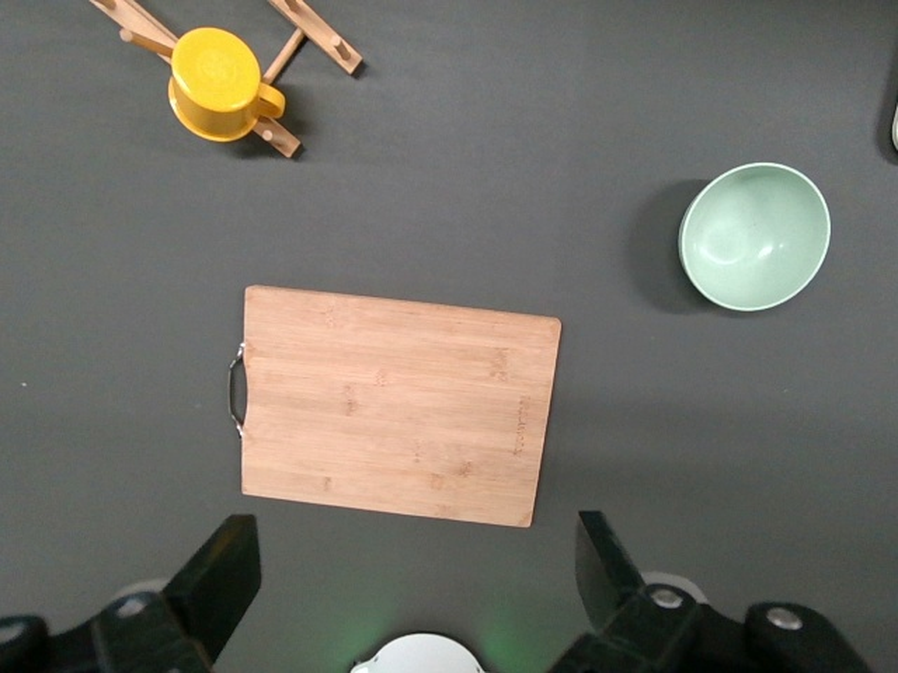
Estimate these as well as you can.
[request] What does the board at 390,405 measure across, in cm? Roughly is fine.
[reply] 32 cm
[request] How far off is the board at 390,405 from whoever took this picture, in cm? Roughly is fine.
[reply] 58 cm
